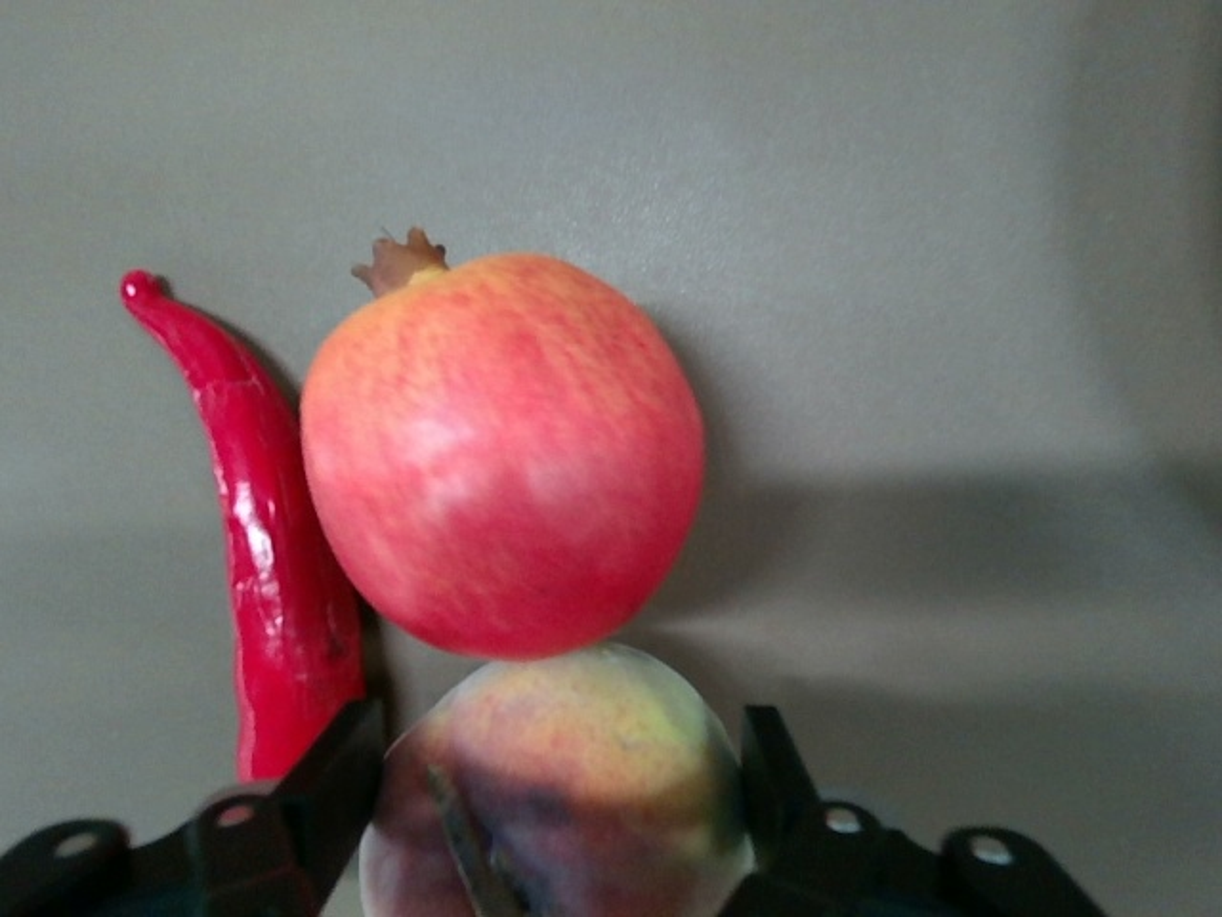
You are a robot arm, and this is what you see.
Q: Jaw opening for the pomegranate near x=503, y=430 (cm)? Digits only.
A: 7
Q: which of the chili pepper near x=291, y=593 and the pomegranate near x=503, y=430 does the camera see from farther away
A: chili pepper
